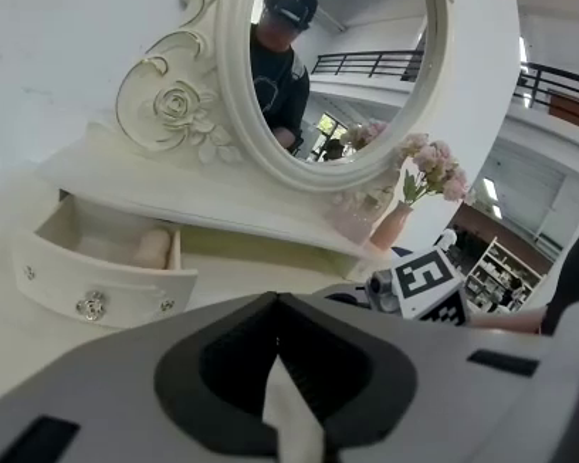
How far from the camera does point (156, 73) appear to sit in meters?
0.207

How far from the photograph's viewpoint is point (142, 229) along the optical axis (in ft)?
0.756

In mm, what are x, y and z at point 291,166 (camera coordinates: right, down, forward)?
(5, -118, 381)

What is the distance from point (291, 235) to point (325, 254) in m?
0.243

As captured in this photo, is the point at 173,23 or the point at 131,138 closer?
the point at 173,23

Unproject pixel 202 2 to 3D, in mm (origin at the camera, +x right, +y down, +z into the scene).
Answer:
(-110, -294, 167)

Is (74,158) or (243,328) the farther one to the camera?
(74,158)

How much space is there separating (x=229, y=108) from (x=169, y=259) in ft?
0.742

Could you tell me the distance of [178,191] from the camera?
26.3 centimetres

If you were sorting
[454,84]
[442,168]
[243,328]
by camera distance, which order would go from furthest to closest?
[454,84] → [442,168] → [243,328]

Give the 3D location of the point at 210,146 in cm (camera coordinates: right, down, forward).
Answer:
(-12.5, -13.3, 30.8)

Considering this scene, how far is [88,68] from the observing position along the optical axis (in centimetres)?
17.9

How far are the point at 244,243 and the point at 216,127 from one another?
0.749ft

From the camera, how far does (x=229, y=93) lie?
0.258 m

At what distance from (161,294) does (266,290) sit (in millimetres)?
192

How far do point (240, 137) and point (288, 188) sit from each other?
0.147 meters

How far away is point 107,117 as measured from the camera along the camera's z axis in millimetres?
215

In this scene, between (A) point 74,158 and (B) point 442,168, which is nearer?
(A) point 74,158

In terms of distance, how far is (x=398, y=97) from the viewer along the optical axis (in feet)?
11.090

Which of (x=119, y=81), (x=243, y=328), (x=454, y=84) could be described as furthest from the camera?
(x=454, y=84)

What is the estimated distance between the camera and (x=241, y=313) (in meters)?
0.093

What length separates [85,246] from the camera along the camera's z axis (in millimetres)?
202

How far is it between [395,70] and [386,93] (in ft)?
2.674
